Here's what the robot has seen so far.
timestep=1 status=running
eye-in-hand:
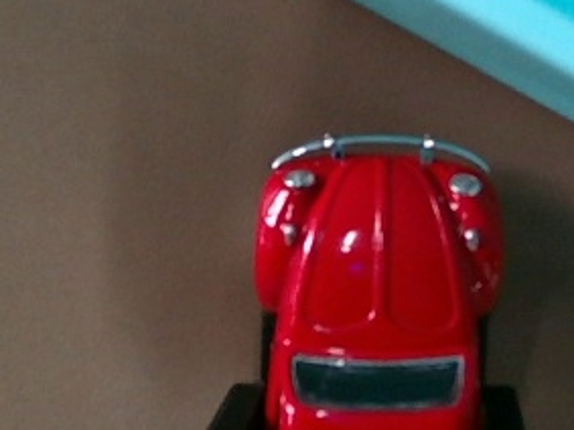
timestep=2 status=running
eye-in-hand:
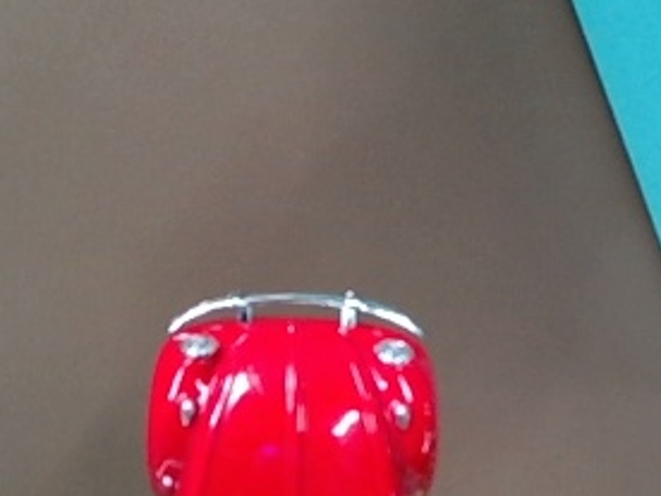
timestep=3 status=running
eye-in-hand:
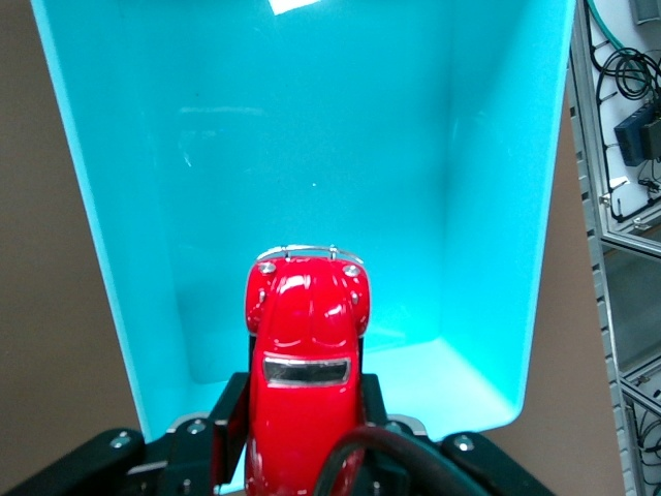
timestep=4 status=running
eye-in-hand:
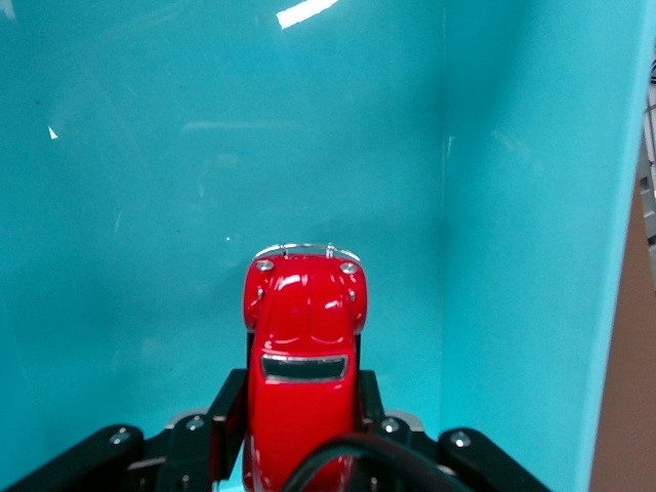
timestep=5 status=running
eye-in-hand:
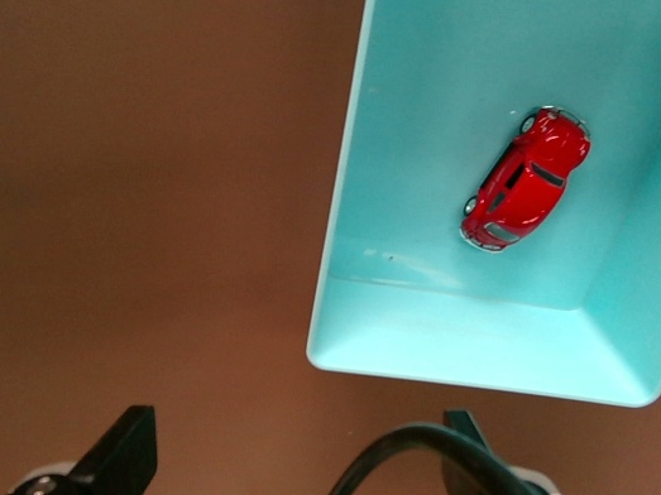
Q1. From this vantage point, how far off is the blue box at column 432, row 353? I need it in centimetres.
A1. 34.2 cm.

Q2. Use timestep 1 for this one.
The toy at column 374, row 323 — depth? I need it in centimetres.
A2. 13.4 cm.

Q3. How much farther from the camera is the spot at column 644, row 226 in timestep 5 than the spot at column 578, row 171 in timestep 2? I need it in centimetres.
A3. 13.9 cm.

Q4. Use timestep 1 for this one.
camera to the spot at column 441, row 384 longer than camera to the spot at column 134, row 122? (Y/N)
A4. N.

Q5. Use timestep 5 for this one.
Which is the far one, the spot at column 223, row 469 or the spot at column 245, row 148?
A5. The spot at column 223, row 469.

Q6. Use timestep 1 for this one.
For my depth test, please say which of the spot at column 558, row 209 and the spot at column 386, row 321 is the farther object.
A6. The spot at column 558, row 209.

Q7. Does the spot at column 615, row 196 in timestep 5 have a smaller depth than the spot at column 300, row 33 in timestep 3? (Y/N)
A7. N.

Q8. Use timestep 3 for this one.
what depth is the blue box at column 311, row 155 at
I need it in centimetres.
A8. 27.9 cm.

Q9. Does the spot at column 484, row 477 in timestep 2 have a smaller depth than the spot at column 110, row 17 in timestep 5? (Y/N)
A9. Y.

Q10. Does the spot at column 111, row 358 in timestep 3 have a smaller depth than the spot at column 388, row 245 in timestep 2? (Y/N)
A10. N.

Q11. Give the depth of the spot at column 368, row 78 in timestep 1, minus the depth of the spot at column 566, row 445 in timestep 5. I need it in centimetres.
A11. -34.2 cm.

